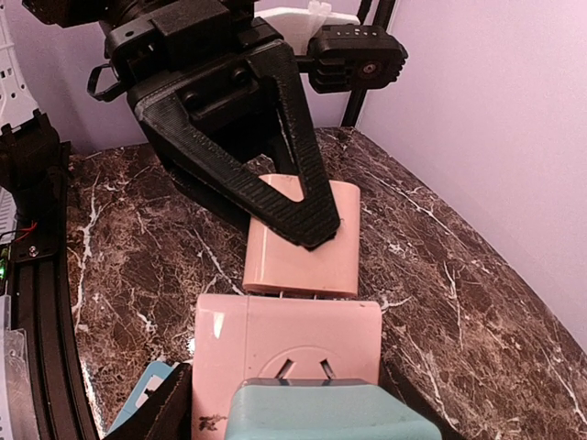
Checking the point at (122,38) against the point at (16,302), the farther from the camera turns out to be the point at (16,302).
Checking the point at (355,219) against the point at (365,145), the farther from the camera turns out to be the point at (365,145).
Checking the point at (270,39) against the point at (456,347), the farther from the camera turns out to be the point at (456,347).
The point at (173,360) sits 28.0 cm from the camera.
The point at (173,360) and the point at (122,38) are 28.5 cm apart.
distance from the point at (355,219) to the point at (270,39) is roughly 8.0 cm
